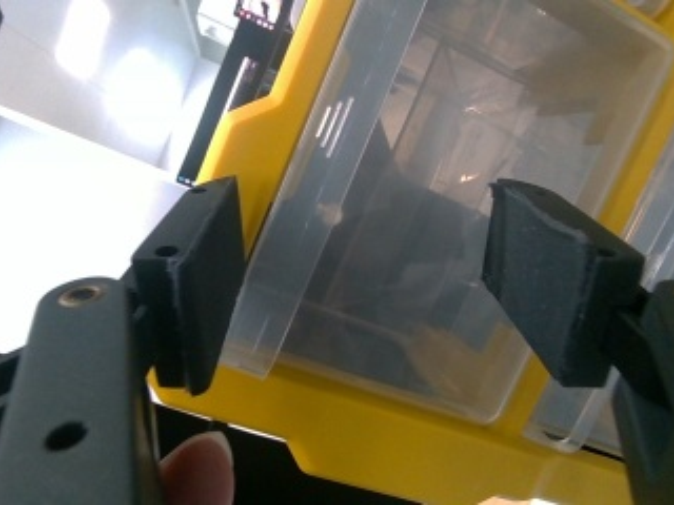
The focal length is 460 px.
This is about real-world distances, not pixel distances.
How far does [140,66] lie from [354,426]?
174.2 cm

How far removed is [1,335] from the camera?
1.401m

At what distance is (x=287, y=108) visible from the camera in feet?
0.331

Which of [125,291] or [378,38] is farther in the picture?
[378,38]

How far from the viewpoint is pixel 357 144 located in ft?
0.337

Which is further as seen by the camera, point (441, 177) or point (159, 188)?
point (159, 188)

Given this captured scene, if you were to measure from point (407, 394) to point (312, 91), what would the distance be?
82 millimetres

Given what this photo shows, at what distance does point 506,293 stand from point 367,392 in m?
0.045

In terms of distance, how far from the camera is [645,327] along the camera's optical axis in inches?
2.84

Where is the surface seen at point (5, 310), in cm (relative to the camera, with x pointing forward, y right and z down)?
(140.8, -103.4, 18.0)

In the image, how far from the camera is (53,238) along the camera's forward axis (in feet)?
4.744

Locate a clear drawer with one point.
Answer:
[437,198]

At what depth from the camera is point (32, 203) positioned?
4.704 ft

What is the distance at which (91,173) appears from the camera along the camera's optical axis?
148.4 cm

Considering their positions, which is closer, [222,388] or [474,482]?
[222,388]

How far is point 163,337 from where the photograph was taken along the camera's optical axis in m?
0.076

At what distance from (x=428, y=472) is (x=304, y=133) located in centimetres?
9.6

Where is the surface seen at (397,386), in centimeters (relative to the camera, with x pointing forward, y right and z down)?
(12.5, 1.6, 3.6)
